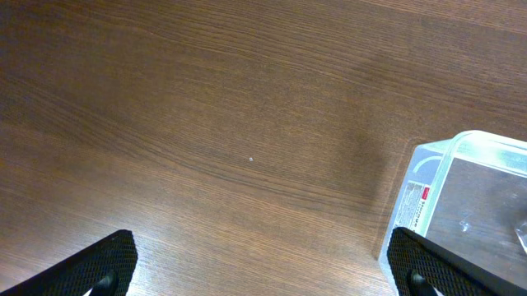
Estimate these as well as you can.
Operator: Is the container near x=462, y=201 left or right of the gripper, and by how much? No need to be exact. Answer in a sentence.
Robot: In the left-right direction, the container near x=462, y=201 is displaced from the claw by 24 cm right.
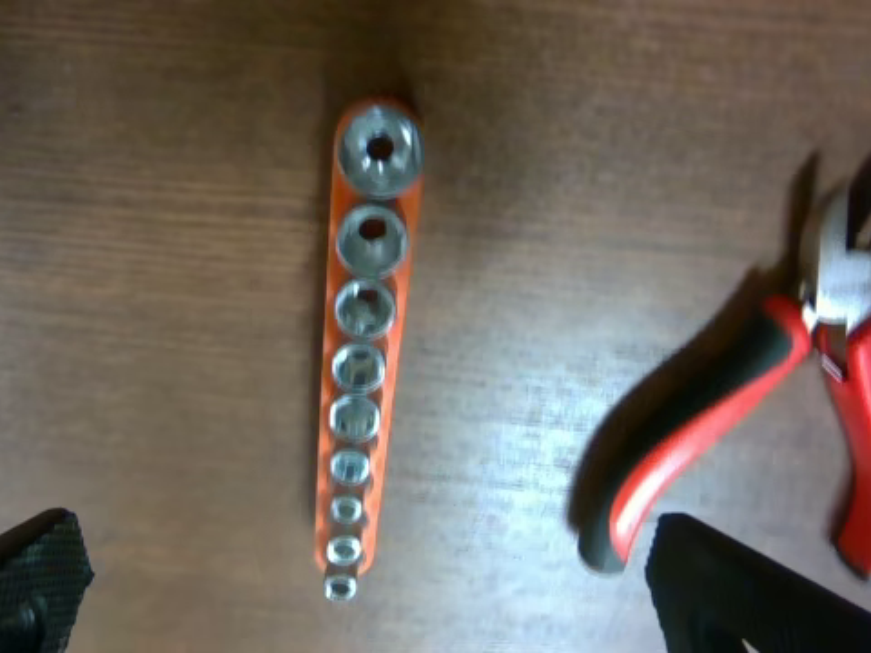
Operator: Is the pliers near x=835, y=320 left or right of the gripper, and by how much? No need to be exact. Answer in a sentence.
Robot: In the left-right direction, the pliers near x=835, y=320 is displaced from the claw by 10 cm right.
